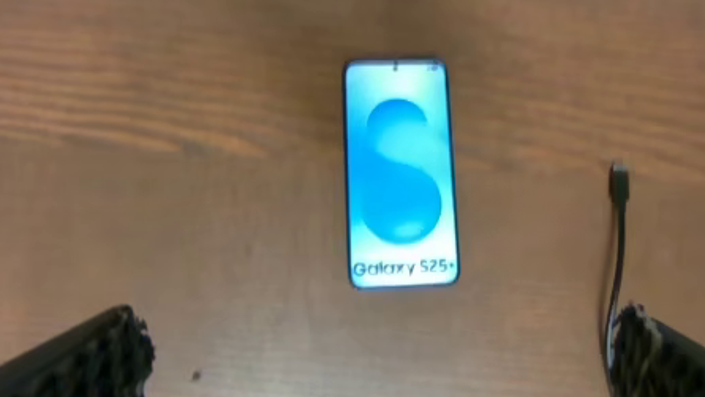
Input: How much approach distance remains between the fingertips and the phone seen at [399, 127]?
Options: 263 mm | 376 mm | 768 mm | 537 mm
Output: 263 mm
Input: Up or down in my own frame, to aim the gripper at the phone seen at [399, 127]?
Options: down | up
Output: down
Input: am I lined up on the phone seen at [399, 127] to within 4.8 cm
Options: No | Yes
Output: No
